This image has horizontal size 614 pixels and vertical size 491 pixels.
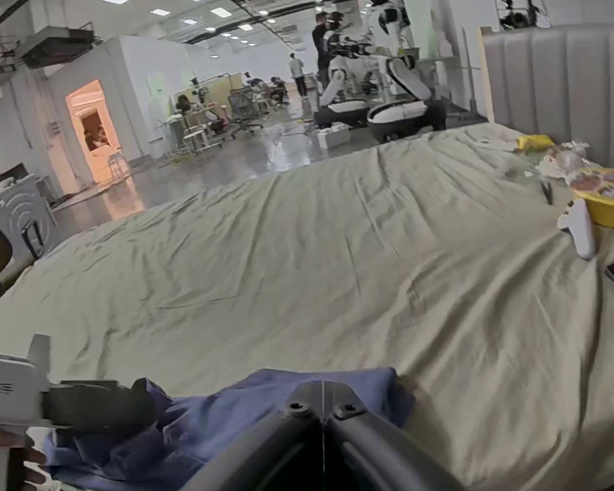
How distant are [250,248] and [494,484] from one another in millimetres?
621

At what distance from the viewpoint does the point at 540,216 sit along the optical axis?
20.96 inches

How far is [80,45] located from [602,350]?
8.711 meters

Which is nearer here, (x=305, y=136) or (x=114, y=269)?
(x=114, y=269)

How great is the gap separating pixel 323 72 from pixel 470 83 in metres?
1.949

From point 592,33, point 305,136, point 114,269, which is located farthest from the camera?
point 305,136

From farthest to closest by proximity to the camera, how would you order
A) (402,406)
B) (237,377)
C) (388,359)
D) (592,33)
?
(592,33)
(237,377)
(388,359)
(402,406)

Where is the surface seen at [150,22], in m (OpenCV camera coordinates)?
(-3.714, -5.148, 6.303)

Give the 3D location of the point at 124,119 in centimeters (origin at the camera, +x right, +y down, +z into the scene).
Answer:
(-404.9, -275.3, 651.6)

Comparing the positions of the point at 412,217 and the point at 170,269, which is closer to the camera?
the point at 412,217

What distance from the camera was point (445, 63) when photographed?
3.688 meters

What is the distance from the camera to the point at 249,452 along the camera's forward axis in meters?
0.072

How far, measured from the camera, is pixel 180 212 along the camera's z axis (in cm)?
112.8

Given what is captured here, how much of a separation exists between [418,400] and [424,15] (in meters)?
4.216

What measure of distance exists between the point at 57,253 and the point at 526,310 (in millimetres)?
1584

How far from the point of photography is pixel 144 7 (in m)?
6.069

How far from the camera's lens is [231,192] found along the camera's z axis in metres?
1.173

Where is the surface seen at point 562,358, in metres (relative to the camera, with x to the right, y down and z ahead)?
(0.278, 0.126, 0.291)

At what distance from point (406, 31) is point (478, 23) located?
689 millimetres

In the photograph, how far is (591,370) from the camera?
0.855 ft

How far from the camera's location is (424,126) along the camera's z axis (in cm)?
280.2

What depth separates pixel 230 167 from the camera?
4.220 meters
